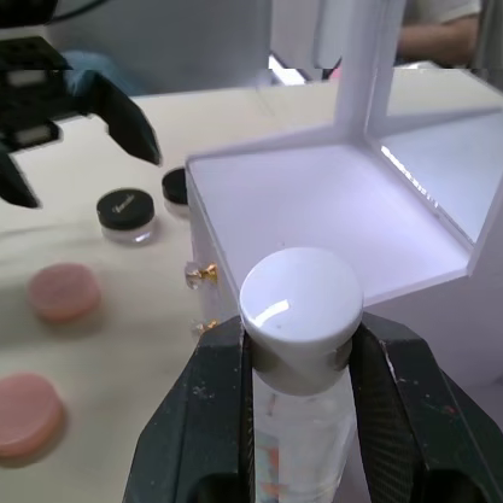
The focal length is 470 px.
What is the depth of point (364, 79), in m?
0.340
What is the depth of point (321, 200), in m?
0.309
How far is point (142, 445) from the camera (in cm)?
6.3
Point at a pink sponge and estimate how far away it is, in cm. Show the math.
Position in the image: (64, 292)
Opposite edges: (30, 303), (96, 281)
Apparent size = sqrt((96 - 30)^2 + (303 - 281)^2) = 70 px
True size: about 5.6 cm
Distance = focal length * true size / apparent size = 470 * 5.6 / 70 = 37.6 cm
